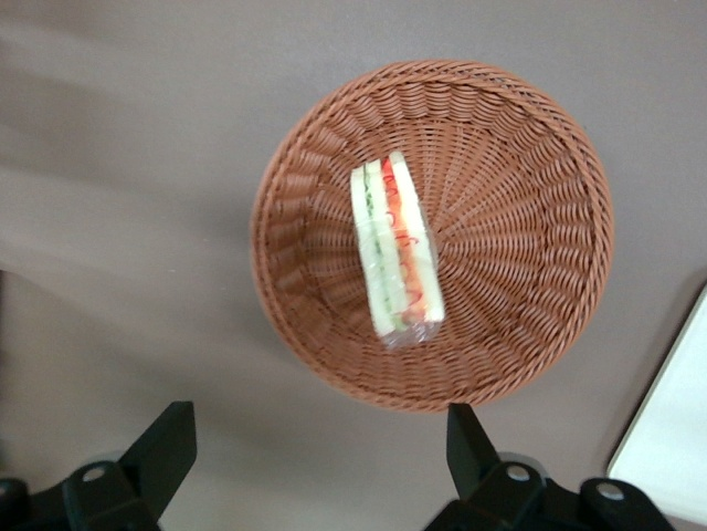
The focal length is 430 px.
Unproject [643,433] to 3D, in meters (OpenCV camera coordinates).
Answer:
(0.297, 0.167, 0.440)

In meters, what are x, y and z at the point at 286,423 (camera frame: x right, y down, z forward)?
(-0.076, 0.164, 0.463)

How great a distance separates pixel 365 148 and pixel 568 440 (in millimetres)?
367

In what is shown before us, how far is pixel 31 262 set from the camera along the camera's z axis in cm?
43.0

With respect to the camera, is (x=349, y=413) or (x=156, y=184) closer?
(x=156, y=184)

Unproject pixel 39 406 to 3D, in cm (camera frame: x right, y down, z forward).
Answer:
(-35.3, 15.0, 47.4)

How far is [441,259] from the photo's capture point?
394mm

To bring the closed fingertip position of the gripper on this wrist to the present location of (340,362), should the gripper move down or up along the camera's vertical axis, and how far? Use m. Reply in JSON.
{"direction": "down", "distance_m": 0.031}

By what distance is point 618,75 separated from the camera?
0.36 meters

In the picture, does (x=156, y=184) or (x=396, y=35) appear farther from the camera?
(x=156, y=184)

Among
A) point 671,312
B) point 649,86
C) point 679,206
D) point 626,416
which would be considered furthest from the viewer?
point 626,416

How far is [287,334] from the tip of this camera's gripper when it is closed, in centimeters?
21.8

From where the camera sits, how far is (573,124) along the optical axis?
1.038ft

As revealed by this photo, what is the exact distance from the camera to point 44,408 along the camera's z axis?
47.5 centimetres

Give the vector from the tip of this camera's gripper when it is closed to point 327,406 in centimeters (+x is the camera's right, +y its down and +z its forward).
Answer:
(-1.9, 9.1, 29.2)

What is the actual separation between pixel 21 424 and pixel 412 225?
1.627 feet

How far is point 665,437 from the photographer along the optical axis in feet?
1.44

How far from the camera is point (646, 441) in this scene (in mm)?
443

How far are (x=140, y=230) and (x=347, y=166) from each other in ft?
0.70

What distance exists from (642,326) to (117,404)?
0.55 meters

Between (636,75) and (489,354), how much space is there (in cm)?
26.9

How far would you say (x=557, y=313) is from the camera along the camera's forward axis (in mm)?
370

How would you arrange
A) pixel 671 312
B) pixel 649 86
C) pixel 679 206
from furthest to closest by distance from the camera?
pixel 671 312, pixel 679 206, pixel 649 86

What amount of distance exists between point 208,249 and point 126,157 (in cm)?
11.2

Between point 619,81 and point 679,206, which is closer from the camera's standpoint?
point 619,81

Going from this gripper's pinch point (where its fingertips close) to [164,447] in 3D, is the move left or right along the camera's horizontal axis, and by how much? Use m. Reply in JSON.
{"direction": "left", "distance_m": 0.044}

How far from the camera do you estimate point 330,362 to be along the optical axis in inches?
15.32
